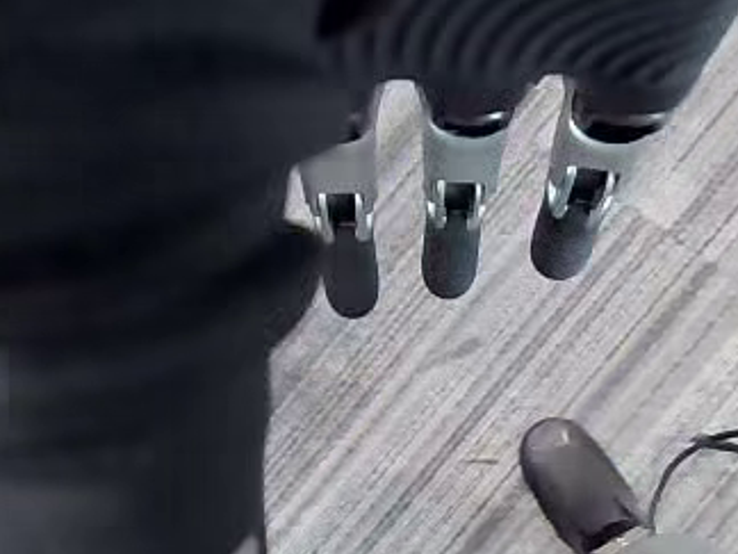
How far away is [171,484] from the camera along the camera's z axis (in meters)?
0.05

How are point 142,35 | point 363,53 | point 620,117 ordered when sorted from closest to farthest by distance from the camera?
1. point 142,35
2. point 363,53
3. point 620,117

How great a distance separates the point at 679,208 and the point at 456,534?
362 mm

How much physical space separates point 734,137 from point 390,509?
46.9 centimetres

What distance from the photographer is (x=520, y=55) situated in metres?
0.07

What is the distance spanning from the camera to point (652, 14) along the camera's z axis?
0.231ft

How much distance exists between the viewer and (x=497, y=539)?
567 mm

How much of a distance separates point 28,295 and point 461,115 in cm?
9.8

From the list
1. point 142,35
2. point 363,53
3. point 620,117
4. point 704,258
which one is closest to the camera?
point 142,35

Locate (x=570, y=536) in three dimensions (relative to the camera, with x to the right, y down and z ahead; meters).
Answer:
(0.164, 0.211, 0.526)

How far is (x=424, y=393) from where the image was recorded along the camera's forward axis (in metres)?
0.63

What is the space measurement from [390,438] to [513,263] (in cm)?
20.3

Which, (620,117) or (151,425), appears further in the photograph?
(620,117)

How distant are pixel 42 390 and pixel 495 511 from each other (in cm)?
58.0

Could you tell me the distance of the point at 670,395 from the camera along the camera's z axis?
0.57 meters

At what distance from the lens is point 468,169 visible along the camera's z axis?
0.15 m

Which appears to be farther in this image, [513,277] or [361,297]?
[513,277]

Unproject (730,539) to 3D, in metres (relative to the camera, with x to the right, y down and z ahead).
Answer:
(0.298, 0.215, 0.521)

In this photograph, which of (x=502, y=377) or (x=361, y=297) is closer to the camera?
(x=361, y=297)

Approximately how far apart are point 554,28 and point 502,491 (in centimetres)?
56.1

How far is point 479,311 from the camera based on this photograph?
0.64 m

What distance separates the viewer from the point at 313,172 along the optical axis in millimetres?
125

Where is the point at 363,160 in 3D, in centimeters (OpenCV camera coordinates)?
(-0.1, -2.1, 13.4)
